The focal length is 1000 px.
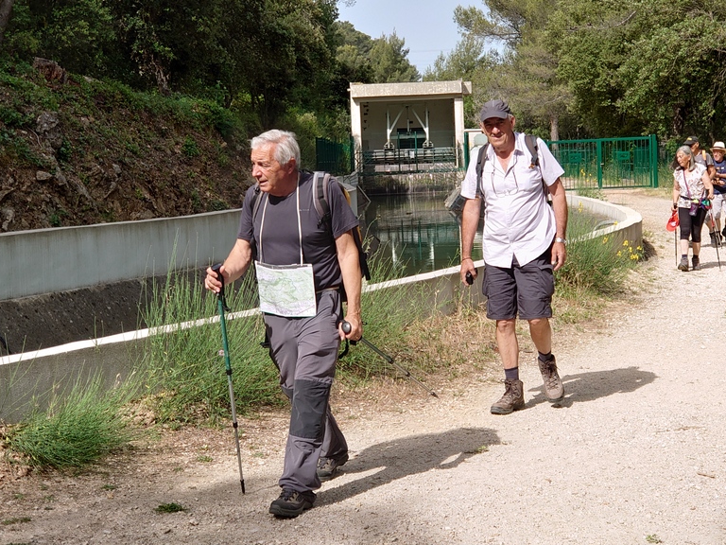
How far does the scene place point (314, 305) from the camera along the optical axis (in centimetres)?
498

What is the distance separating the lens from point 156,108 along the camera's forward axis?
23.7 meters

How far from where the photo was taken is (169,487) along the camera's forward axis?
5425 millimetres

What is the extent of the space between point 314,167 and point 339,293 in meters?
35.7

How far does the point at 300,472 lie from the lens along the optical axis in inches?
189

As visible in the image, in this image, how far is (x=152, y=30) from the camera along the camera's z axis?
1122 inches

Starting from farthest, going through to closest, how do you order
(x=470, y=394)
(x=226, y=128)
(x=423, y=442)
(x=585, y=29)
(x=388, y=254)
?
(x=585, y=29) → (x=226, y=128) → (x=388, y=254) → (x=470, y=394) → (x=423, y=442)

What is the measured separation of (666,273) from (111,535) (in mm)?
9882

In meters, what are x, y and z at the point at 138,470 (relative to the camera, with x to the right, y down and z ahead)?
(-1.27, 1.12, 5.72)

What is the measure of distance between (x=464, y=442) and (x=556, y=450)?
639mm

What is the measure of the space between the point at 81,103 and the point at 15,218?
5.39 metres

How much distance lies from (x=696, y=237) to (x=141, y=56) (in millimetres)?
20409

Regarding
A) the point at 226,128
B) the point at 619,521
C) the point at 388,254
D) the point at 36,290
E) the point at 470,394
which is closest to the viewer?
the point at 619,521

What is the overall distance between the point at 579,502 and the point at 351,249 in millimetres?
1654

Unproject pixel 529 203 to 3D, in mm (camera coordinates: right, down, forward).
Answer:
(1067, -438, 6360)

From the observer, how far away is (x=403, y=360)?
8033 mm

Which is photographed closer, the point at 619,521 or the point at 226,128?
the point at 619,521

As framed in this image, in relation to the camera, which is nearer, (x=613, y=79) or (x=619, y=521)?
(x=619, y=521)

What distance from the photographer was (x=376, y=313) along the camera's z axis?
8019 mm

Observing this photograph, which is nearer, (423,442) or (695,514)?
(695,514)

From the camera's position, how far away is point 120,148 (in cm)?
2066

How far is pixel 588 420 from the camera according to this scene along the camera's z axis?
639cm

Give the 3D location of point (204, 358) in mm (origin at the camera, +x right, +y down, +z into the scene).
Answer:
(-1066, 577, 6803)
